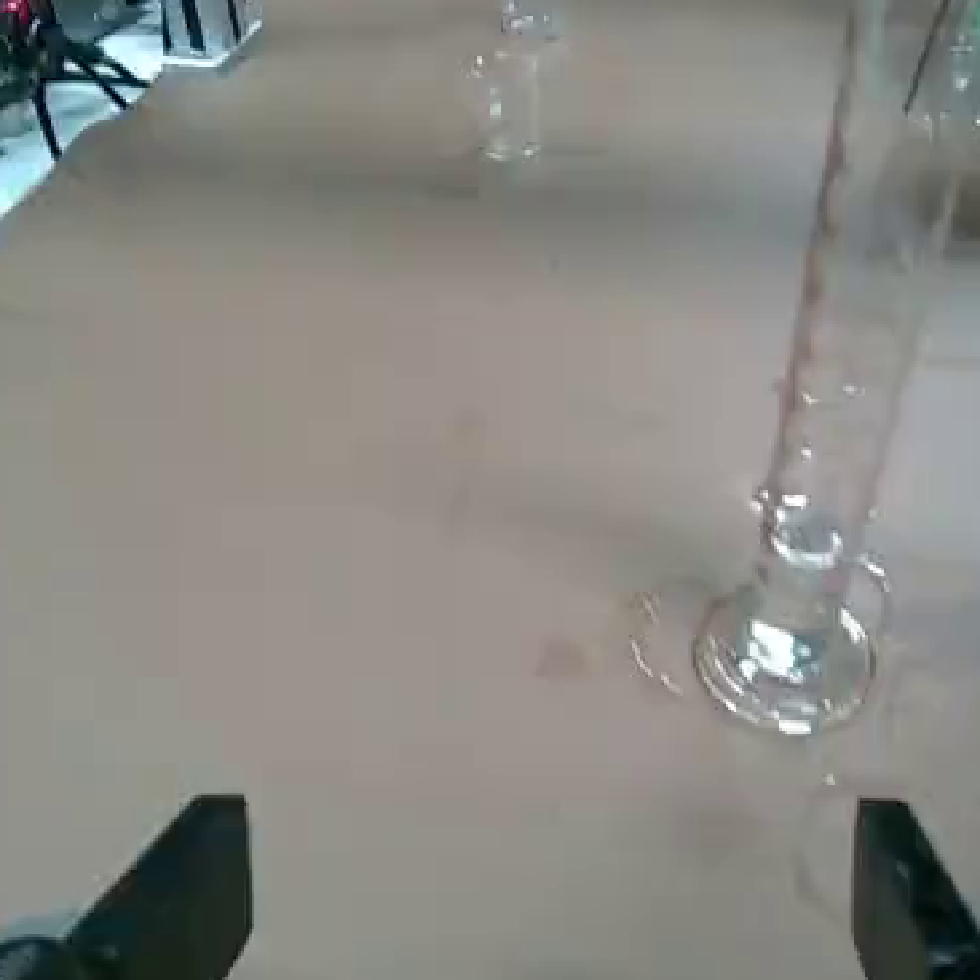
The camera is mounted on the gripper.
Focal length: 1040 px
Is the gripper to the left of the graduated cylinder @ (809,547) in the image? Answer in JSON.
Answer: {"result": true}
